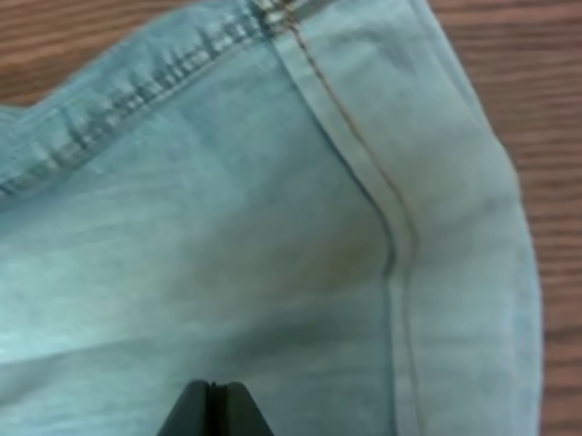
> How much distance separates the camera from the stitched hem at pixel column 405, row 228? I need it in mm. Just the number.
163
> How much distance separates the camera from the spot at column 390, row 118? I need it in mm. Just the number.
165
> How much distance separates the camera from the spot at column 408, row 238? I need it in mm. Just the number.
163
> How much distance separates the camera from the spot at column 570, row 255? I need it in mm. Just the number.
164
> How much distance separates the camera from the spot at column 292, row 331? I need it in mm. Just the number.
162
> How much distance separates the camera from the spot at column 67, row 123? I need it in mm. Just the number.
164
